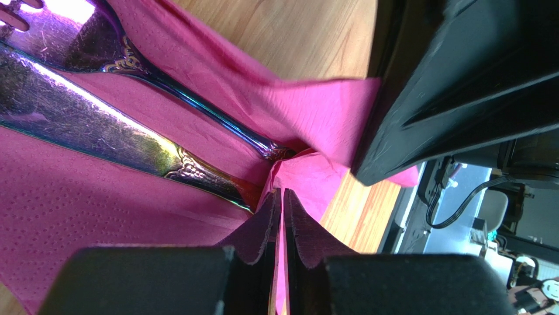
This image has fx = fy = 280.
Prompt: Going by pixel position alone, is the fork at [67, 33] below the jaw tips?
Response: no

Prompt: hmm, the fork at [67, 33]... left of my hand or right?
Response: left

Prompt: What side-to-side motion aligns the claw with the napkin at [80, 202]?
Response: 7 cm left

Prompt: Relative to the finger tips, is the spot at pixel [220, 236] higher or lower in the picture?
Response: lower

